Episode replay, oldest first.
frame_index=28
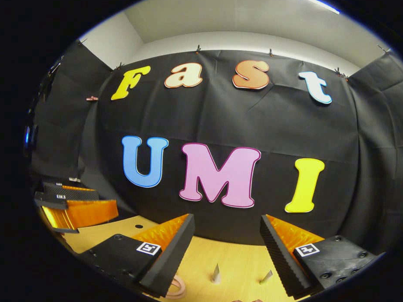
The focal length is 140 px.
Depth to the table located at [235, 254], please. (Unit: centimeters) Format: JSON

{"estimate_cm": 50.7}

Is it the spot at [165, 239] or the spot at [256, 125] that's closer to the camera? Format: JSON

{"estimate": "spot at [165, 239]"}

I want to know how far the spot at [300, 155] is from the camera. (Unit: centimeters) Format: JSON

{"estimate_cm": 50.3}

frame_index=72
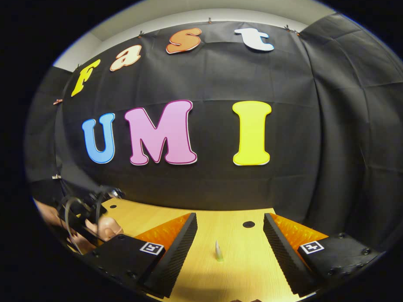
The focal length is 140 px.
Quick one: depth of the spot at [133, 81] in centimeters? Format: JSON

{"estimate_cm": 59.5}

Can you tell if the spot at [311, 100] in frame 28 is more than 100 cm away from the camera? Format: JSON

{"estimate": false}

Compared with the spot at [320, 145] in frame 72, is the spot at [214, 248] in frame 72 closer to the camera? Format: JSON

{"estimate": true}

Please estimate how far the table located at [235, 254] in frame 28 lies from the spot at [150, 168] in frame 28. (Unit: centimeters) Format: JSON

{"estimate_cm": 67.6}

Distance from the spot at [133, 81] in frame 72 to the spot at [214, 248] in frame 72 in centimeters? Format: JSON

{"estimate_cm": 94.5}

